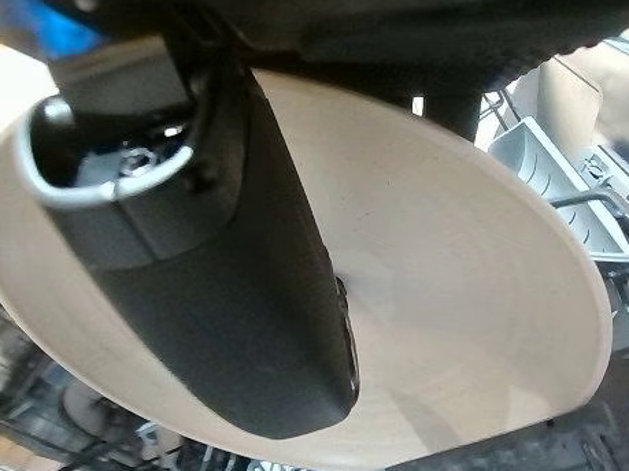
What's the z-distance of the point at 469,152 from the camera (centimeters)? 8.6 centimeters
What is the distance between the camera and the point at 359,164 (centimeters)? 9.8 centimeters
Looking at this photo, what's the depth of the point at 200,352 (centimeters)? 6.5 centimeters
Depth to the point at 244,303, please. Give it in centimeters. 6.1 centimeters
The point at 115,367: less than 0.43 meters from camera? yes
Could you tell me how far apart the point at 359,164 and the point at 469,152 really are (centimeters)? 2.5 centimeters
